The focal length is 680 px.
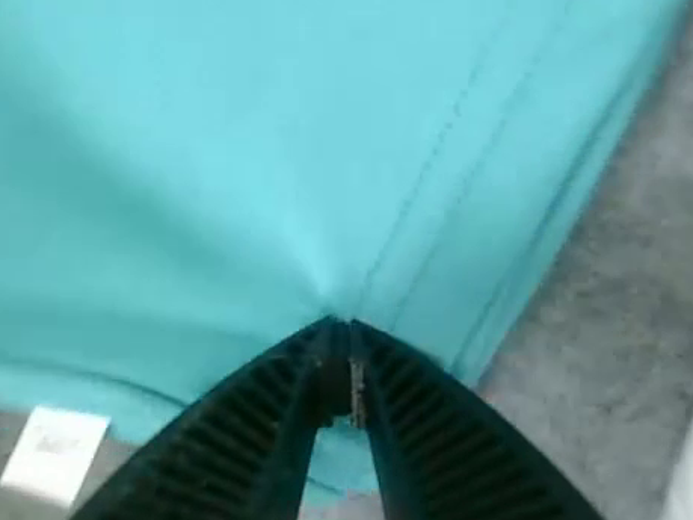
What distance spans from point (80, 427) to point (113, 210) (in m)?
0.055

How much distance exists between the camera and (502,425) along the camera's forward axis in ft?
0.334

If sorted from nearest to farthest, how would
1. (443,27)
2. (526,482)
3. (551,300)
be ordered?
(526,482) → (443,27) → (551,300)

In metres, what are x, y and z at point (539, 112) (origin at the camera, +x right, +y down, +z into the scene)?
(0.033, -0.025, 0.115)

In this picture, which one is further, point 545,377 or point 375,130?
point 545,377

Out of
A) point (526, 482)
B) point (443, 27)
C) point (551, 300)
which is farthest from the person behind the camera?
point (551, 300)

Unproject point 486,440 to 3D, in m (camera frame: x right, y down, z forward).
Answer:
(0.020, 0.026, 0.099)

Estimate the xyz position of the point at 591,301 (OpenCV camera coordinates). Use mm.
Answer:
(49, 8, 134)

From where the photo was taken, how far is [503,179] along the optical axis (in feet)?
0.394

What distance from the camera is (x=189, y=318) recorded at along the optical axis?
0.141 metres

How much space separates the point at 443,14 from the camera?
110 millimetres

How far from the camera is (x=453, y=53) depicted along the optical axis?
113 mm

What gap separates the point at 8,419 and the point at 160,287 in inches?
2.15

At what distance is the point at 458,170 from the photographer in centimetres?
12.1

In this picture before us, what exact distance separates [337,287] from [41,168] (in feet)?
0.193

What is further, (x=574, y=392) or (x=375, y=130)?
(x=574, y=392)

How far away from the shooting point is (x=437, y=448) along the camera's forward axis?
9.9cm

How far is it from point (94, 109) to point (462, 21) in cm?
6.6

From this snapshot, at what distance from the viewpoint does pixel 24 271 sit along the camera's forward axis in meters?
0.140

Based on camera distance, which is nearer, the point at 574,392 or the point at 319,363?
the point at 319,363

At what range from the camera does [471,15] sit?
0.110m

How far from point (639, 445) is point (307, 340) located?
0.260 ft

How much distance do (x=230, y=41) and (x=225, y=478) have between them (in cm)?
7.0
